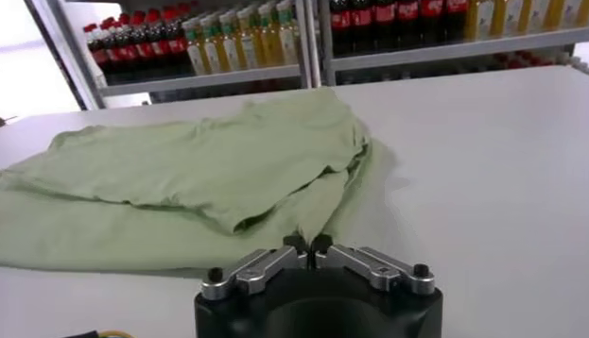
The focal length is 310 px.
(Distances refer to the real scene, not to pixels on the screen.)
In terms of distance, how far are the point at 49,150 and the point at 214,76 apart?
2.370 ft

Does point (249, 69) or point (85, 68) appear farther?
point (85, 68)

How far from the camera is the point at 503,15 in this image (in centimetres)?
92.9

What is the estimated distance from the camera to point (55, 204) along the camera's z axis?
0.402 meters

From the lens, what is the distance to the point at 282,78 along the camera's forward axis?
1.344 m

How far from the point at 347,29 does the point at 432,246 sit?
37.70 inches

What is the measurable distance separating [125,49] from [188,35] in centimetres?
28.2

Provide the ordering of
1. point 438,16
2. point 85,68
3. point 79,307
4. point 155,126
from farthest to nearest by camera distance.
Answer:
point 85,68 → point 438,16 → point 155,126 → point 79,307

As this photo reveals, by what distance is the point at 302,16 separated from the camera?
36.94 inches

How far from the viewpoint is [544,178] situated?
0.297 meters

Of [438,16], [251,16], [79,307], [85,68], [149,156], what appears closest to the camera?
[79,307]

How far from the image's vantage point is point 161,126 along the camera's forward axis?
1.855 ft

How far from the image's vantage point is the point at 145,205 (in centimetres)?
36.5

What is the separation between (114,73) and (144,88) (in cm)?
15.0

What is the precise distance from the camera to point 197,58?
3.919ft

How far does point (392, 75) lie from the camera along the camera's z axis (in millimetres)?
1239

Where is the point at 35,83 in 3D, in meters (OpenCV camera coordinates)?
(-1.821, -0.600, 2.229)

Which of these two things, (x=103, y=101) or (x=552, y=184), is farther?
(x=103, y=101)

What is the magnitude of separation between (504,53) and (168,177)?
1.237 metres

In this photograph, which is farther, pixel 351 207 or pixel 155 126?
pixel 155 126

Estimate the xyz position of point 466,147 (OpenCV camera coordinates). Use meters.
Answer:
(0.202, -0.025, 0.363)

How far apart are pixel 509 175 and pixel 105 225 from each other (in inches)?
16.89

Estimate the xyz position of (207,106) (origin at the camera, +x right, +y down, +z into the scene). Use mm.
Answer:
(-177, -128, 645)
